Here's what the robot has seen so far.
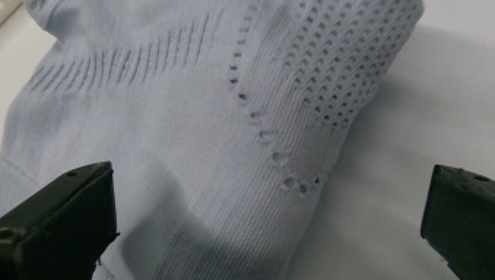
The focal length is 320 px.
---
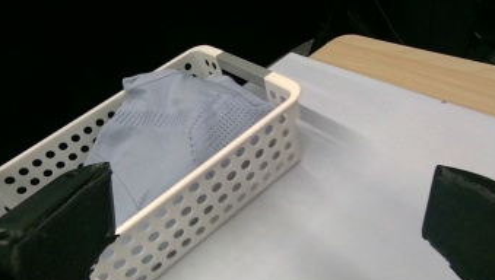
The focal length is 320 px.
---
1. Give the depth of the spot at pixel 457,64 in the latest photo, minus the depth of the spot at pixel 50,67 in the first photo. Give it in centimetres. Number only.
19.1
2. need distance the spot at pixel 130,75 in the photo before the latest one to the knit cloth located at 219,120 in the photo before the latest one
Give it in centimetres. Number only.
5.4
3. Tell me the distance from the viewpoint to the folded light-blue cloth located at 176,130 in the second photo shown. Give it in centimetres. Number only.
26.8
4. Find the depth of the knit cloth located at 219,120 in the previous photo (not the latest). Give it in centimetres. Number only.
8.9
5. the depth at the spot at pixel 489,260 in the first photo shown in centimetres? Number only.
6.9
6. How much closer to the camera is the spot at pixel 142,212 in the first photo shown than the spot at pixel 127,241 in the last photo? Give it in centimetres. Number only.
10.8
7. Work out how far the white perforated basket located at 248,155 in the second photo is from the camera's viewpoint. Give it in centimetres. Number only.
23.9
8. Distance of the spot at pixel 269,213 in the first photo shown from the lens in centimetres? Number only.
8.0
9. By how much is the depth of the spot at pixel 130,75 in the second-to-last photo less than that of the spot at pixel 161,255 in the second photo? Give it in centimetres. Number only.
10.8
